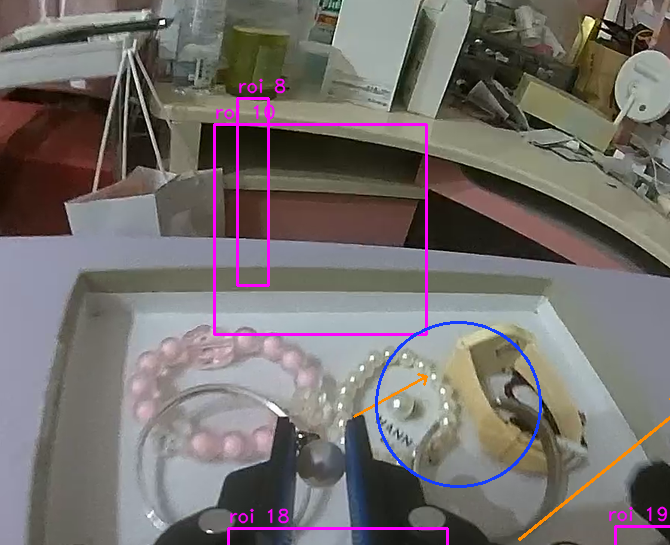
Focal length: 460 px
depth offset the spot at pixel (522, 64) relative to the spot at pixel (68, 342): 68.8 centimetres
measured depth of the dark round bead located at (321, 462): 11.7 centimetres
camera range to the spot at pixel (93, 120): 58.4 centimetres
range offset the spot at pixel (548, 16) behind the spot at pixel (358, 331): 65.3 centimetres
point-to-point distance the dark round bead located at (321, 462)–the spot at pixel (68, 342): 13.3 centimetres
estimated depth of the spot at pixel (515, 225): 65.3 centimetres
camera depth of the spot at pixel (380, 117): 64.1 centimetres
